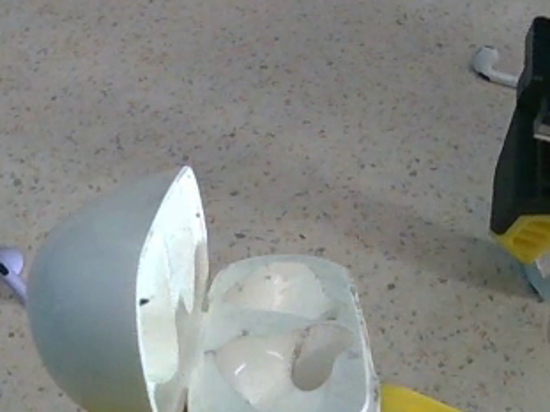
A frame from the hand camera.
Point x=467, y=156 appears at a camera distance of 36.6 centimeters.
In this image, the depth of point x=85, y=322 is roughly 6.5 centimeters.
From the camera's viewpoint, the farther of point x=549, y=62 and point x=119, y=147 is point x=119, y=147.
